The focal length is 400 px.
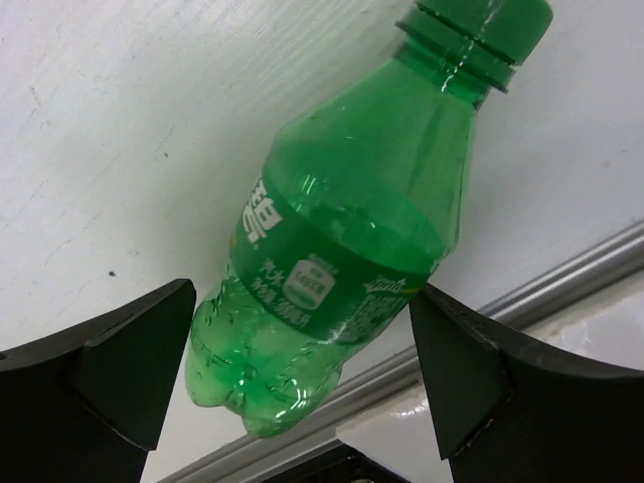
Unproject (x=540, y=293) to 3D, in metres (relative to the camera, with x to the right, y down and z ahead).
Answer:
(0.109, 0.023, 0.188)

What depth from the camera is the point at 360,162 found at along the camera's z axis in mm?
99

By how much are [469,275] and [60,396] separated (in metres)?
0.159

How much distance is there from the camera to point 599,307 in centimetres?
18.7

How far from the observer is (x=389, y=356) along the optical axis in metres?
0.212

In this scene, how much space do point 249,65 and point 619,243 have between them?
0.560 feet

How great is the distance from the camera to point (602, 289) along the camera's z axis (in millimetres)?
188

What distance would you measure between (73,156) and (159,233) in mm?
41

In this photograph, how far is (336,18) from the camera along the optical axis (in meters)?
0.118

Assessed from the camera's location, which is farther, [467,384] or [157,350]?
[157,350]

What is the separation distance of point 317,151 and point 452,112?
3.7 cm

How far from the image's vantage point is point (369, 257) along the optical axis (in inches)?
3.93

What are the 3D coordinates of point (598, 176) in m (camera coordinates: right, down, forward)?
(0.110, -0.027, 0.151)

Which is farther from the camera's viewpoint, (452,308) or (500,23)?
(452,308)

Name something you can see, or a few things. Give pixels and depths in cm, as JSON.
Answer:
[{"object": "green bottle", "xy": [342, 272], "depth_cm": 10.2}]

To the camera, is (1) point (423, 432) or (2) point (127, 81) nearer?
(2) point (127, 81)

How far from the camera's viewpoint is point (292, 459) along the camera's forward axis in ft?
0.899

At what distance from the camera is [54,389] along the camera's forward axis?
0.073 meters
